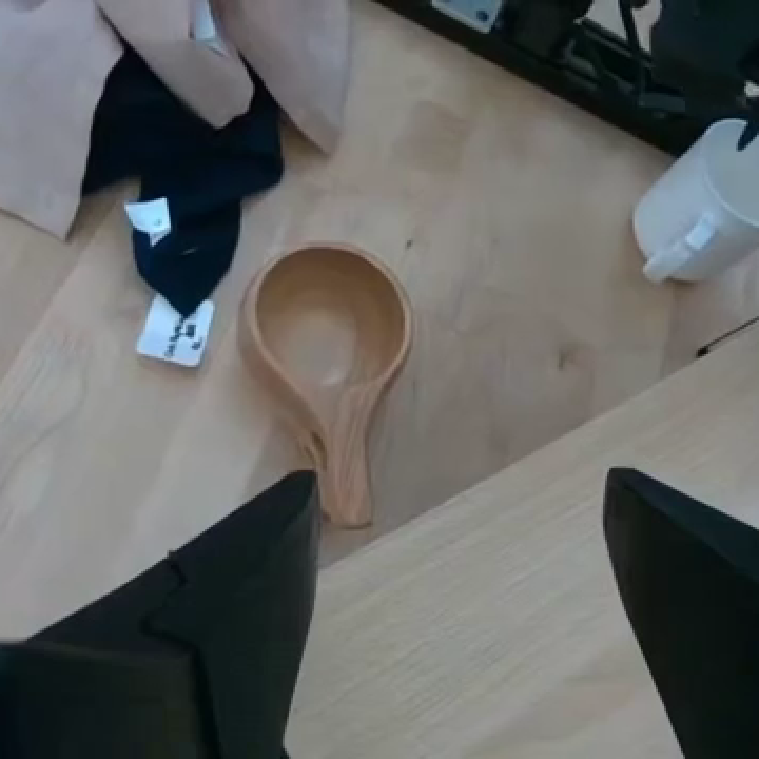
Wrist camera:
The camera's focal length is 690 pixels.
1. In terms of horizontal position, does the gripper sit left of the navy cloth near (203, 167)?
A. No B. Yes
A. No
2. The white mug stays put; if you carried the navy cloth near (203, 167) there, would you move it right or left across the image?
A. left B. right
B. right
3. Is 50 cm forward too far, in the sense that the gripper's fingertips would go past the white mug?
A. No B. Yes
B. Yes
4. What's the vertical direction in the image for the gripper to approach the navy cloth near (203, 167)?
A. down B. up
B. up
